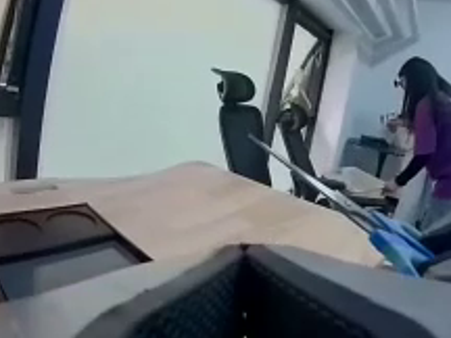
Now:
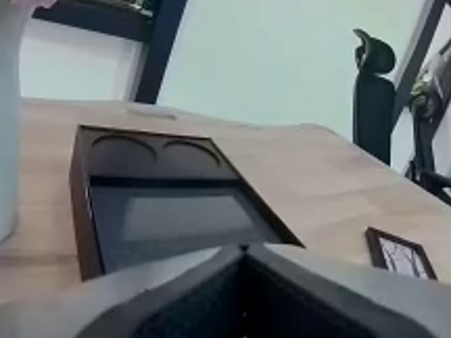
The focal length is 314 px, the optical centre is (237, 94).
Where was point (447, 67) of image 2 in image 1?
[310, 79]
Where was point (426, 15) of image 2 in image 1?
[280, 39]
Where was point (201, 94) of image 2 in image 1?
[76, 158]
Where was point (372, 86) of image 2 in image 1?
[237, 115]
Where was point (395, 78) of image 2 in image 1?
[260, 101]
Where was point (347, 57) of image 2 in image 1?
[209, 94]
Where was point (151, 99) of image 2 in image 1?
[31, 172]
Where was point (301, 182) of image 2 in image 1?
[179, 219]
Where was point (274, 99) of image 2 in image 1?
[152, 144]
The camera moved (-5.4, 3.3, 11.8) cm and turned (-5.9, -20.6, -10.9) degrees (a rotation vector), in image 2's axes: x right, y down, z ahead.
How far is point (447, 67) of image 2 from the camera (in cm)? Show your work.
Match in image 1: (310, 79)
Lens distortion: too large to triangulate
Estimated depth ≈ 246.3 cm
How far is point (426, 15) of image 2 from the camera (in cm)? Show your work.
Match in image 1: (280, 39)
Lens distortion: too large to triangulate
Estimated depth ≈ 182.1 cm
